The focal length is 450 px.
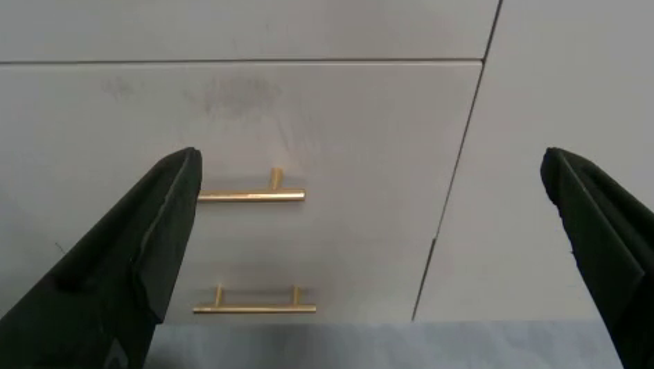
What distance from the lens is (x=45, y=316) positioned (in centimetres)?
7.1

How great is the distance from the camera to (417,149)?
0.392 meters

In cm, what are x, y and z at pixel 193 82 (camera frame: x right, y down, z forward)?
(-9.5, -7.3, 32.4)

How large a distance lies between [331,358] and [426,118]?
456 mm

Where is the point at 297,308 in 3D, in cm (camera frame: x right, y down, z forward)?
(-3.6, 15.1, 55.8)

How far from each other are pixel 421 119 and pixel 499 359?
47.5 cm

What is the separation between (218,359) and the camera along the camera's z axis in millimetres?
691

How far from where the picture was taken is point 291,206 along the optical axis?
458 millimetres

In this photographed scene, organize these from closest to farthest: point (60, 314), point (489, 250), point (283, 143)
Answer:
point (60, 314)
point (283, 143)
point (489, 250)

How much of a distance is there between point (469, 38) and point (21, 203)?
435mm

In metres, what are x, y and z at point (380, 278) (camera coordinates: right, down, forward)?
(0.070, 0.120, 0.586)

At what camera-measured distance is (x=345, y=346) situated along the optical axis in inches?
27.27

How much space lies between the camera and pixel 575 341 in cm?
67.8

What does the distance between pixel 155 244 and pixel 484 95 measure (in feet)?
0.998

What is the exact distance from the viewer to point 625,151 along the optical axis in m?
0.395

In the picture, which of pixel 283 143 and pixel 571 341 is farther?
pixel 571 341

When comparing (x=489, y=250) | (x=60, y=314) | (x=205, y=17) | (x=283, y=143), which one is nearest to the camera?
(x=60, y=314)

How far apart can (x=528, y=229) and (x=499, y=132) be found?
0.561 feet

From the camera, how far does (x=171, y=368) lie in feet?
2.255

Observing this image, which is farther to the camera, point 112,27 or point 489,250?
point 489,250

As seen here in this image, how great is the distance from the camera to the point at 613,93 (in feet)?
1.111

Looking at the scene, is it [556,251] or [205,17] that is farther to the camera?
[556,251]

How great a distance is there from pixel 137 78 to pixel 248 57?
8.1 centimetres
